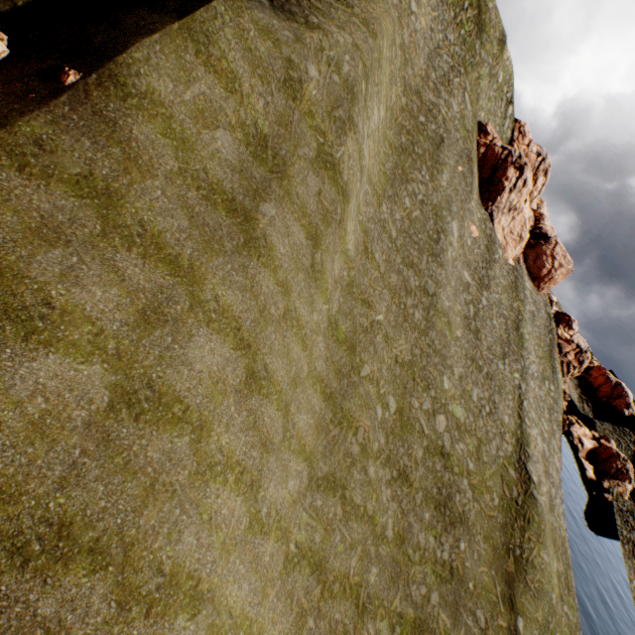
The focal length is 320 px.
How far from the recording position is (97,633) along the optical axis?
704 cm

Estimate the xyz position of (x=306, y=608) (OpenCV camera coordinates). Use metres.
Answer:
(-0.48, 12.27, 13.38)

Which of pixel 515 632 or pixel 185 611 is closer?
pixel 185 611

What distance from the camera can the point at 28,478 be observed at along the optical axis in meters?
6.86

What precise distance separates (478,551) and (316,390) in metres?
18.3

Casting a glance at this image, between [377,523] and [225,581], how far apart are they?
10.9m

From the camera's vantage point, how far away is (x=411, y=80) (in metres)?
29.6

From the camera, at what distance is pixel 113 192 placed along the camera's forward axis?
9.02m

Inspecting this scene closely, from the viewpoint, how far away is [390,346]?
856 inches

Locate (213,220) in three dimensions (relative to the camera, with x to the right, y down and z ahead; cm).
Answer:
(-360, -336, 1104)

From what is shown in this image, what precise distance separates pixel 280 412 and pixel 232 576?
208 inches

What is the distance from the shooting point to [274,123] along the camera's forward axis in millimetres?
13461

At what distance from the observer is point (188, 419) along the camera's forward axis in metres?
9.27

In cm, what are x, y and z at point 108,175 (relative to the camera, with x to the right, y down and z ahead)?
(-596, -406, 906)

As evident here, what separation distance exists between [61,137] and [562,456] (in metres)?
51.5

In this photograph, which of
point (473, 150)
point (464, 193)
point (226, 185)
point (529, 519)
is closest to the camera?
point (226, 185)

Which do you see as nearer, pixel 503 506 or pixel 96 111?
pixel 96 111

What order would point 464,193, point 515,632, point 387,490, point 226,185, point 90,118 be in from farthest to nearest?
point 464,193 → point 515,632 → point 387,490 → point 226,185 → point 90,118

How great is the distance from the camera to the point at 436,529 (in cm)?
2064

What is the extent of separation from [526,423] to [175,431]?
113ft

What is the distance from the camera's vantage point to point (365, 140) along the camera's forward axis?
1950cm

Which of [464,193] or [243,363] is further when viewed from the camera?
[464,193]

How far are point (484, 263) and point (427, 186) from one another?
42.8 feet
